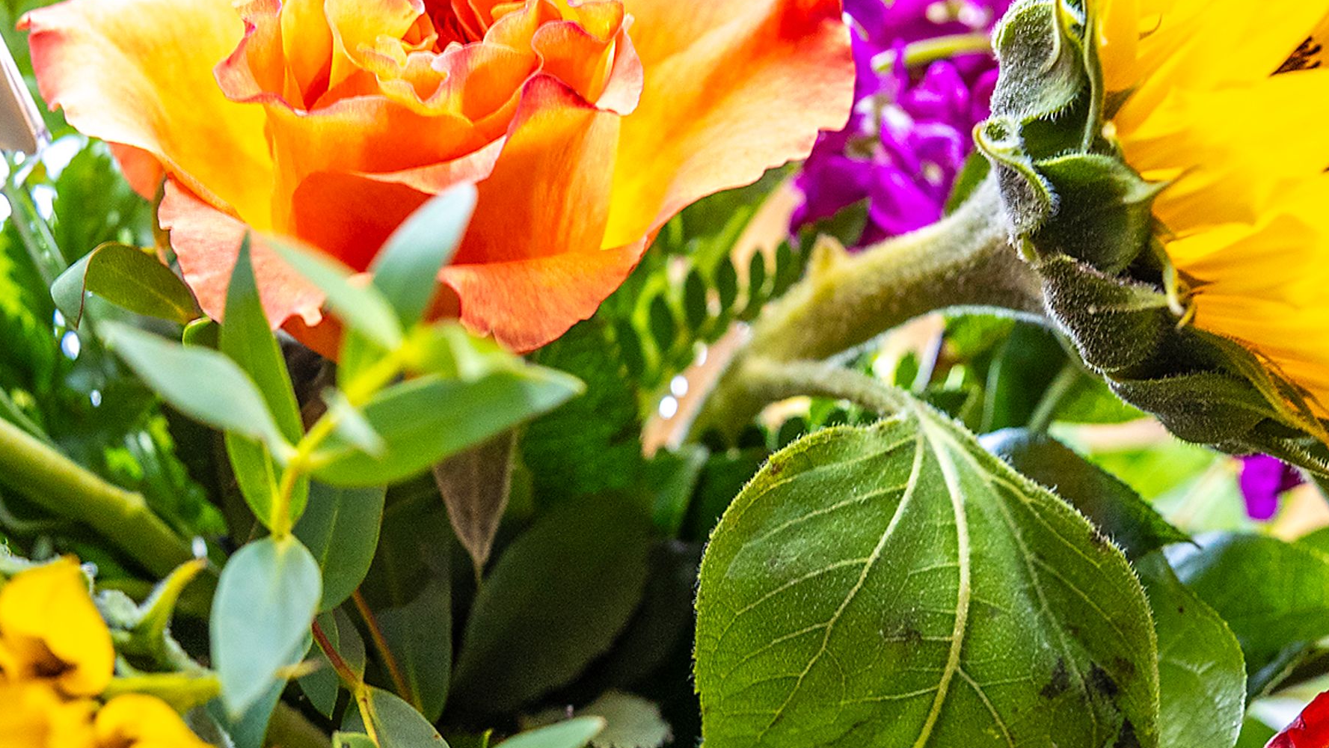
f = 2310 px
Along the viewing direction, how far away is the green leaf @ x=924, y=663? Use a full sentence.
Relative to the camera, the green leaf @ x=924, y=663 sits at a depth of 0.30 m.
